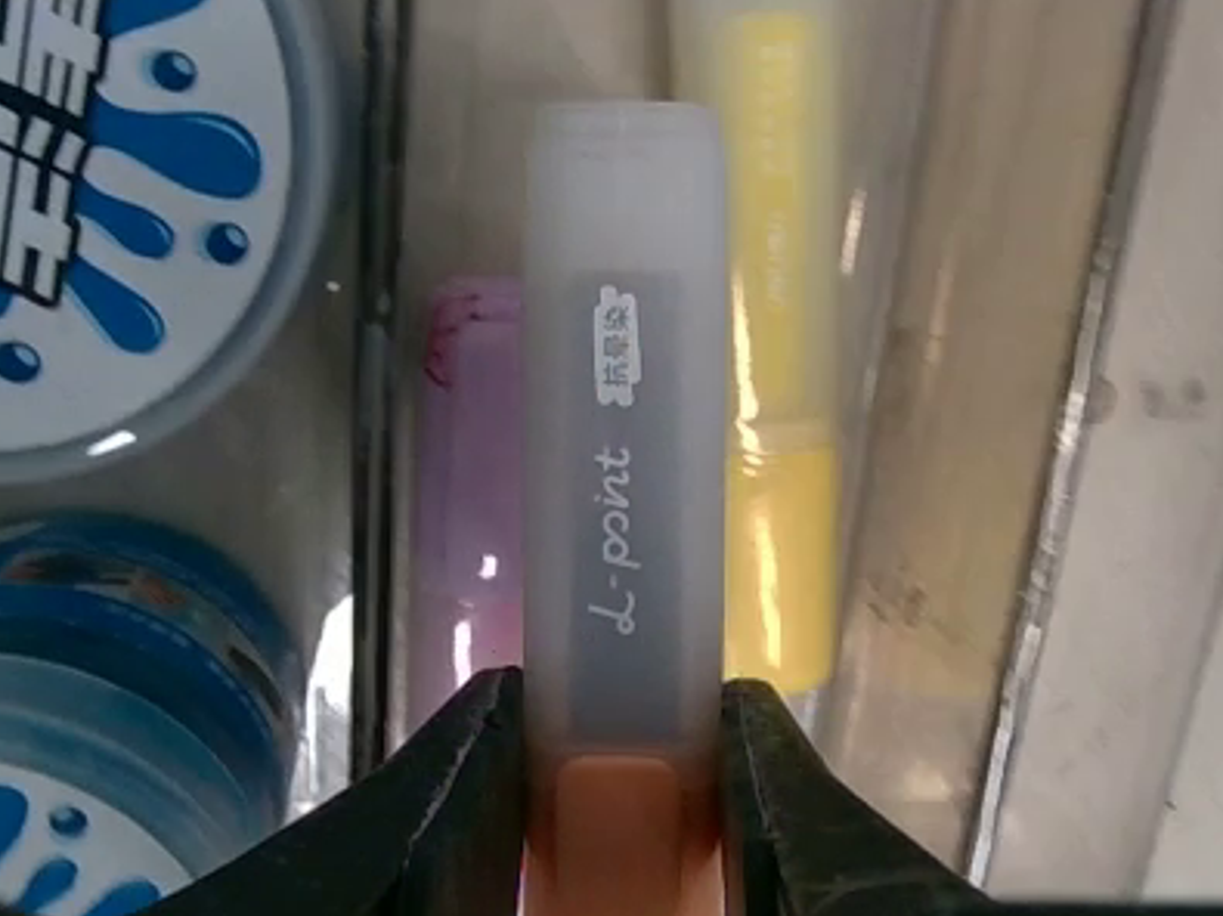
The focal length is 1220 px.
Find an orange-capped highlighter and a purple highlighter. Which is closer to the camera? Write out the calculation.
Orange-capped highlighter: pixel (626, 196), depth ~ 13.1 cm
Purple highlighter: pixel (469, 416), depth ~ 17.0 cm
Comparison: 13.1 < 17.0
Closer to the camera: orange-capped highlighter
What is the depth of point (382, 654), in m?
0.199
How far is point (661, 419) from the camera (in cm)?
13.2
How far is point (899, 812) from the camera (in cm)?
23.1
